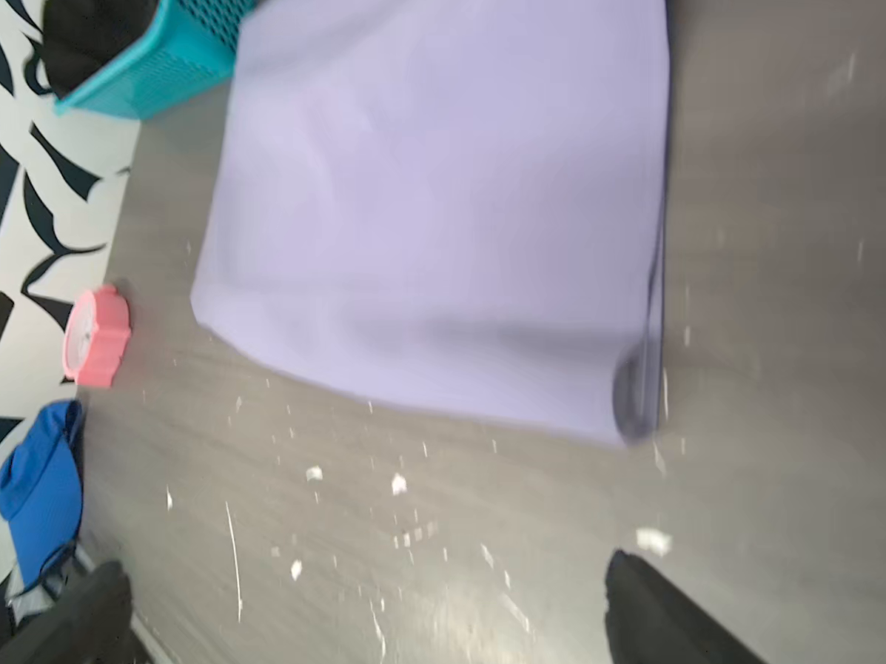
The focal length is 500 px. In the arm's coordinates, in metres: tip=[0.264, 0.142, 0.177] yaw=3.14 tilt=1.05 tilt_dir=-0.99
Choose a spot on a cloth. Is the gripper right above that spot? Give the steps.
Cloth: at (434, 248)
Going straight down, the gripper lands at: (636, 525)
Error right in the picture: about -0.090 m
Error up in the picture: about 0.145 m
Picture right, in the arm's axes = (cos(yaw), sin(yaw)) = (cos(3.14), sin(3.14)) = (-1.000, 0.002)
Picture up, in the arm's axes = (-sin(yaw), cos(yaw)) = (-0.002, -1.000)
Move = error right * picture right + error up * picture up = -0.090 * (-1.000, 0.002) + 0.145 * (-0.002, -1.000) = (0.090, -0.145) m
New position = tip + move = (0.264, 0.142) + (0.090, -0.145) = (0.354, -0.003) m
Length of the move = sqrt(0.090^2 + (-0.145)^2) = 0.171 m
Lined up (within 0.02 m)? 0.171 >= 0.02, so no
